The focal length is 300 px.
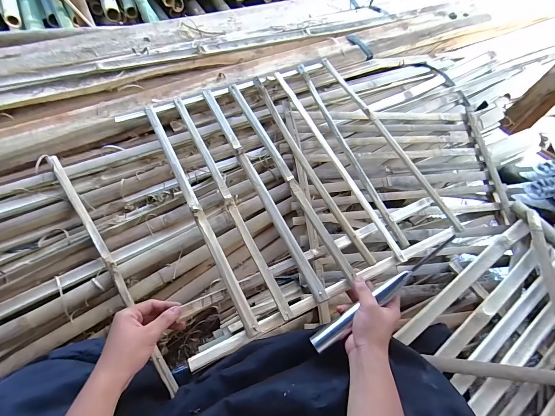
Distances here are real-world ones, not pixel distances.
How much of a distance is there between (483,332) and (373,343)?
0.990ft

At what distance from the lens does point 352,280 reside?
482mm

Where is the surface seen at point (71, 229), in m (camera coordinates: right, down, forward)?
(-0.397, 0.041, 0.575)

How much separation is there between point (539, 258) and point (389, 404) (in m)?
0.493

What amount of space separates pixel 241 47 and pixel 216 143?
371mm

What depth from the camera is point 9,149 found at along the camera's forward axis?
2.045ft

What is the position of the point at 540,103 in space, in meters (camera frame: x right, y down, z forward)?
(1.156, -0.462, 1.387)

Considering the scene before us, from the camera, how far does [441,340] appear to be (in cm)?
55.1

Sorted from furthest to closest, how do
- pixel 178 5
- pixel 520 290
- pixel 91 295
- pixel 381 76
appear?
pixel 178 5 → pixel 381 76 → pixel 520 290 → pixel 91 295

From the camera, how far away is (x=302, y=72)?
0.767 meters

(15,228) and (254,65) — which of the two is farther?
(254,65)

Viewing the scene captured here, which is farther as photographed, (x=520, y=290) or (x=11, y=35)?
(x=11, y=35)

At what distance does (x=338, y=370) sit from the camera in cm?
41.9

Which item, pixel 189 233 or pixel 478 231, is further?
pixel 478 231

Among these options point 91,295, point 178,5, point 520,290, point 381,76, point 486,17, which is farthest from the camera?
point 178,5

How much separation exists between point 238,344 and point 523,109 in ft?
5.692

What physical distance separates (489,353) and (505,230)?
0.268 meters

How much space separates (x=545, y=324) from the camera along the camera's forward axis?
1.865ft

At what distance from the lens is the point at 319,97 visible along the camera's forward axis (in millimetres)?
730

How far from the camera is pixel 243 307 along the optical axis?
0.435m

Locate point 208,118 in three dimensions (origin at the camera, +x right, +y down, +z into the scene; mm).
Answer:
(-166, -213, 726)

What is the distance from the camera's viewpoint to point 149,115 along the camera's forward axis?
0.657 metres

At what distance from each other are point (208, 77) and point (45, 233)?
503 mm
